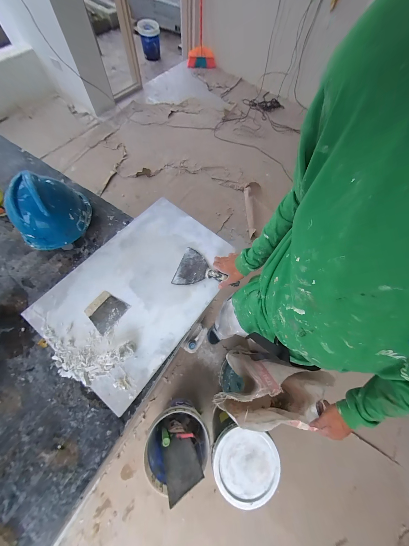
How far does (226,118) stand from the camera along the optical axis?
2082 mm

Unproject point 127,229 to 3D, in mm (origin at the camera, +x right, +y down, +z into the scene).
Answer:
(-277, -157, 657)

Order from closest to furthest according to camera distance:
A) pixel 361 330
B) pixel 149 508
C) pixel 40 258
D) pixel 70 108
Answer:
pixel 361 330
pixel 40 258
pixel 149 508
pixel 70 108

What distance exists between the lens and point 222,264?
1.885 feet

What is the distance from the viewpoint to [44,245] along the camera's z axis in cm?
57.3

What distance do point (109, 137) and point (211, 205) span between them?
1.285m

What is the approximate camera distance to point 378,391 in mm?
396

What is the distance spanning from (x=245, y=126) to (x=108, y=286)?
2481 mm

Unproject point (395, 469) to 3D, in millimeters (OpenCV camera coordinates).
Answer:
(1104, 1136, 1057)

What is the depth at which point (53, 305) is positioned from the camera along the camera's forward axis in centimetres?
54.5

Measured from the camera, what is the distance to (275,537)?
952mm

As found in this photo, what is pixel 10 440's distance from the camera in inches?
17.27

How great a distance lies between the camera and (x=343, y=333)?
0.258 metres

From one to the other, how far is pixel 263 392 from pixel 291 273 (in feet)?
1.304

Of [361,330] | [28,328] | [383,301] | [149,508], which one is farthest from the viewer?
[149,508]

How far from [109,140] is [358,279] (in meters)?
2.406

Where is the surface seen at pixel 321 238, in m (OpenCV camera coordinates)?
(0.142, -0.042, 0.222)

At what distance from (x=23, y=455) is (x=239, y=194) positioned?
6.442ft

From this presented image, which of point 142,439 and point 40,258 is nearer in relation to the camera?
point 40,258

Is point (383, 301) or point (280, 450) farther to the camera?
point (280, 450)

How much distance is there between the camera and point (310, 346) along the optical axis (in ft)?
1.073

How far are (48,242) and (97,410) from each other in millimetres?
506

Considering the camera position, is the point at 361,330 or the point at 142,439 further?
the point at 142,439
